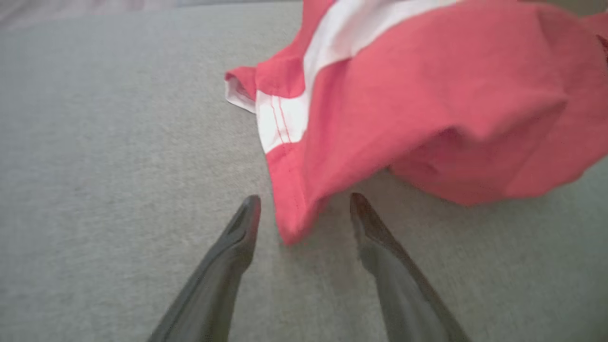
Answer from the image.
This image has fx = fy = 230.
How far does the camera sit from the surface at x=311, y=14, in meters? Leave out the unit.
0.136
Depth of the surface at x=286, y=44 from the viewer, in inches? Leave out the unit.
8.8
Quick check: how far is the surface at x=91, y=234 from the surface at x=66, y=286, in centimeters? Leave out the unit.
2.4
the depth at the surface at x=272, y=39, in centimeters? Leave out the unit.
23.0
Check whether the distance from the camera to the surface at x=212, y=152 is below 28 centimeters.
yes
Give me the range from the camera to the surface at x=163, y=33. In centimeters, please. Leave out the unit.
23.0
